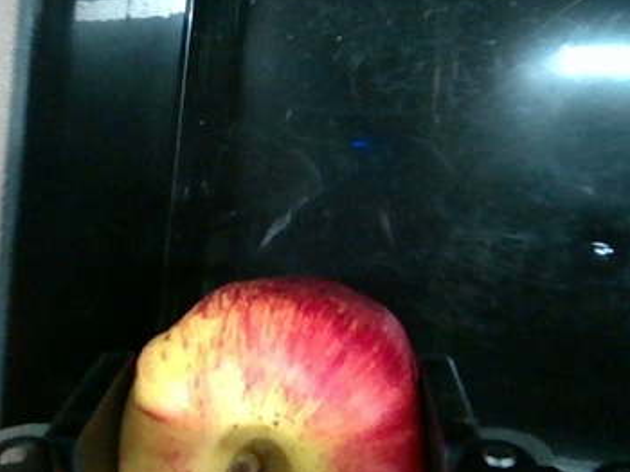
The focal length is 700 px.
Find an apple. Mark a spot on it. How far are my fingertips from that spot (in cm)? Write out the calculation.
Where the fingertips would meet: at (276, 423), depth ≈ 16.4 cm
Apple: at (270, 431), depth ≈ 13.2 cm
Ahead = object depth - fingertip depth = 13.2 - 16.4 = -3.2 cm
Right of the fingertips ≈ 0.1 cm
Down from the fingertips ≈ -1.1 cm
Total distance = sqrt(ahead^2 + right^2 + down^2) = sqrt((-3.2)^2 + 0.1^2 + (-1.1)^2) = 3.4 cm
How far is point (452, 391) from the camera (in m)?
0.145
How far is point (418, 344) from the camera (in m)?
0.239
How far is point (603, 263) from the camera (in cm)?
23.4
